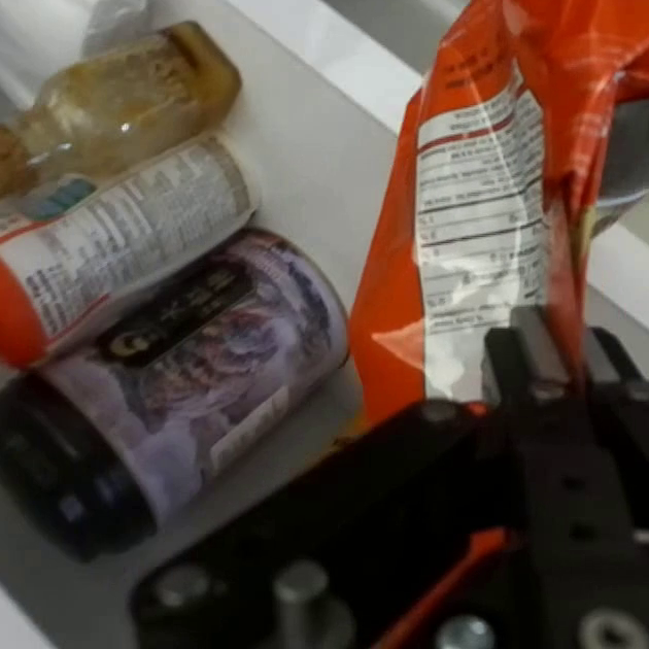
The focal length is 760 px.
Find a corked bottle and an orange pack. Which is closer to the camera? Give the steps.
Corked bottle: at (140, 96), depth ≈ 32.9 cm
Orange pack: at (612, 22), depth ≈ 14.7 cm
Depths: 14.7 < 32.9
Answer: orange pack
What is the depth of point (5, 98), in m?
0.436
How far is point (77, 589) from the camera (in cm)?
36.6
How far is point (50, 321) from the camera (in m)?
0.322
